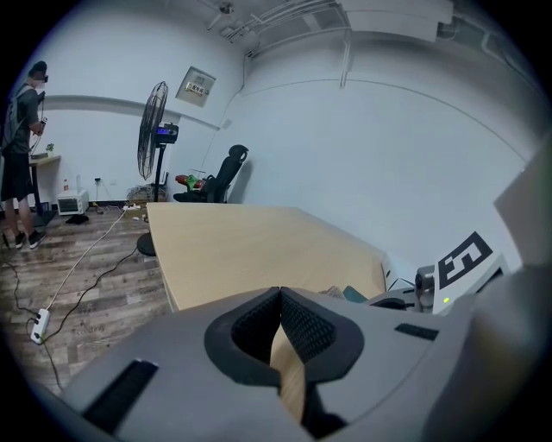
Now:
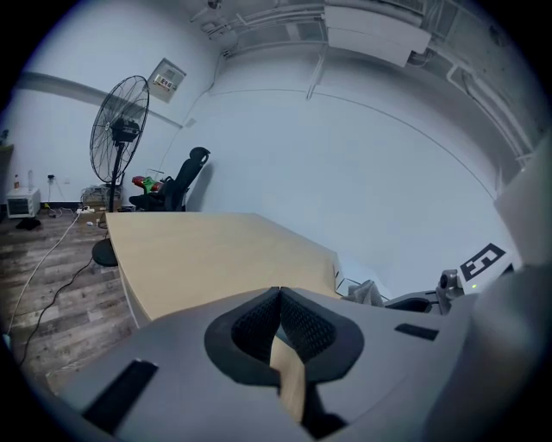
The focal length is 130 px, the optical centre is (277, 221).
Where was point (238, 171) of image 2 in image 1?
[277, 166]
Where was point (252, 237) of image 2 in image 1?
[294, 230]
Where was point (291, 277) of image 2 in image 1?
[338, 274]
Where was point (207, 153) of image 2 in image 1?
[245, 150]
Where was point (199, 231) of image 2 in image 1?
[240, 221]
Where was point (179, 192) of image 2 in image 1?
[221, 189]
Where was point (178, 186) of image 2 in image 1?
[219, 183]
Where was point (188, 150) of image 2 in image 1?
[227, 149]
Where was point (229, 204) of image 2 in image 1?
[269, 199]
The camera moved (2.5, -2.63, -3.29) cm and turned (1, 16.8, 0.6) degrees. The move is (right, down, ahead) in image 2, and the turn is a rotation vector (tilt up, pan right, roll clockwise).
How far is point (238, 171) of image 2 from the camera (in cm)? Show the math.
Same point in image 1: (277, 166)
Lens distortion: small
Corrected for the turn = (277, 166) rotated by (-1, -16.8, -0.6) degrees = (237, 166)
Parallax in y = 166 - 171 = -5 px, too small to triangulate
Estimated depth ≈ 129.4 cm
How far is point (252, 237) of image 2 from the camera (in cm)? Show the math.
Same point in image 1: (294, 230)
Lens distortion: small
Corrected for the turn = (294, 230) rotated by (-1, -16.8, -0.6) degrees = (256, 232)
Parallax in y = 232 - 237 = -5 px, too small to triangulate
Estimated depth ≈ 58.1 cm
